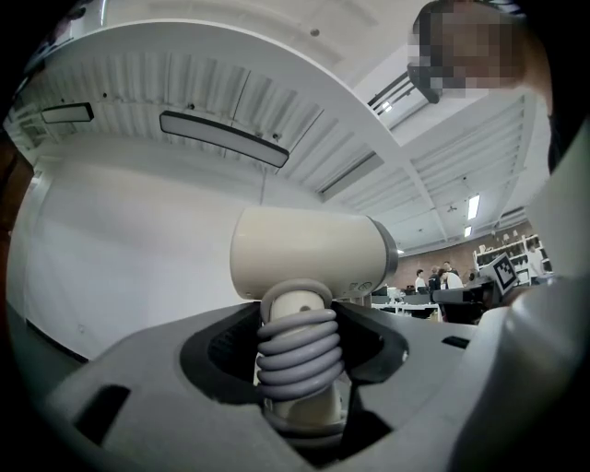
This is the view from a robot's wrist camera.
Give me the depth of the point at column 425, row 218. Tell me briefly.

Looks like 2.91 m.

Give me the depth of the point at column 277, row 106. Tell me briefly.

Looks like 1.04 m.

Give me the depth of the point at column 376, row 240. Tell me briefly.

Looks like 0.10 m.

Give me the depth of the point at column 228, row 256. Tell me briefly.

Looks like 1.29 m.

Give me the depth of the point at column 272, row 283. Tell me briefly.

Looks like 0.09 m.

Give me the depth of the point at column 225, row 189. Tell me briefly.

Looks like 1.47 m.

